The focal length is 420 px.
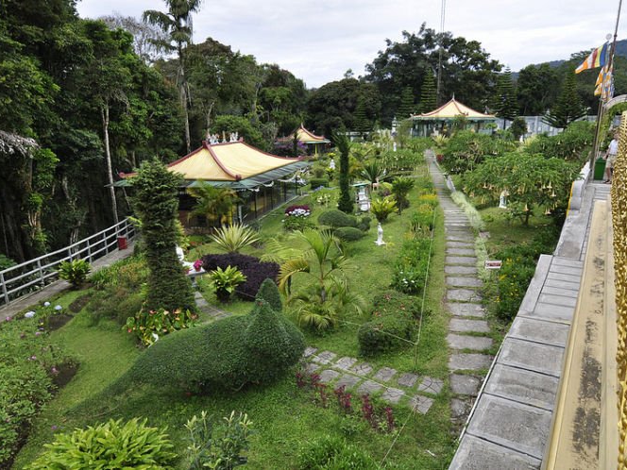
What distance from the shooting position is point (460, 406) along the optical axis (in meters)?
4.82

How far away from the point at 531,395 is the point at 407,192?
11.0 metres

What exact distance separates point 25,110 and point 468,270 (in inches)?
432

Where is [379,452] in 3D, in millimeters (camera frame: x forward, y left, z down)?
(4246, -676, 2232)

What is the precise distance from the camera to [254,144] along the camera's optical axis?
25897 millimetres

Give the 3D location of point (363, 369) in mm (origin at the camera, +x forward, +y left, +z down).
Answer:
(5739, -691, 1862)

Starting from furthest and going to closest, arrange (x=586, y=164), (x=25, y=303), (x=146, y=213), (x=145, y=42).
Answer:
(x=145, y=42) → (x=586, y=164) → (x=25, y=303) → (x=146, y=213)

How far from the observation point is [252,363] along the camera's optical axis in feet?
16.7

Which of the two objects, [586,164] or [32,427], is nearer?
[32,427]

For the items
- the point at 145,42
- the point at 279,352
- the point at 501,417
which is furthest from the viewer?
the point at 145,42

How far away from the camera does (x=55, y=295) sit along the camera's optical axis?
958cm

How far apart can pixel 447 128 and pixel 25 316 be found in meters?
32.8

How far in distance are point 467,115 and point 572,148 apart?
54.7 feet

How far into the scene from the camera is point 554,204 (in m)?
9.48

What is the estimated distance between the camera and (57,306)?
28.3ft

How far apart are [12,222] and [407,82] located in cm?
4000

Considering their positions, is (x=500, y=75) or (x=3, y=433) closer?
(x=3, y=433)

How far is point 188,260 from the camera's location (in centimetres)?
1119

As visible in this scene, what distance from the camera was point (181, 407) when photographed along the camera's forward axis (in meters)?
5.24

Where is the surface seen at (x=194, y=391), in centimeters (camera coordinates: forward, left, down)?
(535, 150, 198)

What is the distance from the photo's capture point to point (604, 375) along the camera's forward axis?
5.11 feet

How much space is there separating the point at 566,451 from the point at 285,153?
32434 mm

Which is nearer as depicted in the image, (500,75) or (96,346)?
(96,346)
